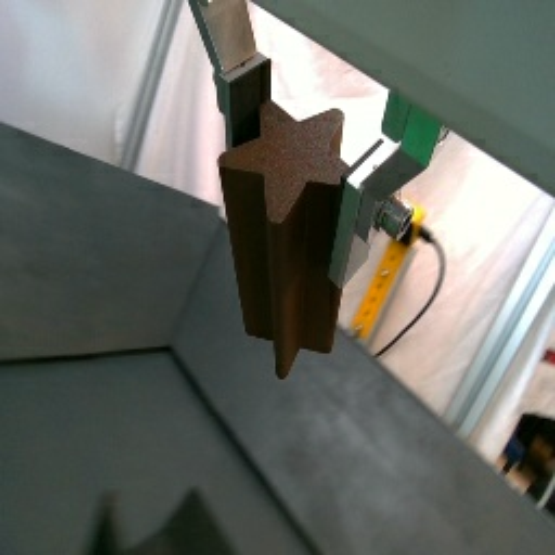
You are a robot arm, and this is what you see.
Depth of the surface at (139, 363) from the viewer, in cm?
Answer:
48.2
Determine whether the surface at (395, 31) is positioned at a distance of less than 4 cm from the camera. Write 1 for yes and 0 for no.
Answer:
0
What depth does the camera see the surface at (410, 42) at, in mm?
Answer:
74
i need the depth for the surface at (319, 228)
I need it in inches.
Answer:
5.0
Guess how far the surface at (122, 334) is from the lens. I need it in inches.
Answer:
18.5
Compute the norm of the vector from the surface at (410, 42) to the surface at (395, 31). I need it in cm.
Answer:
0.4
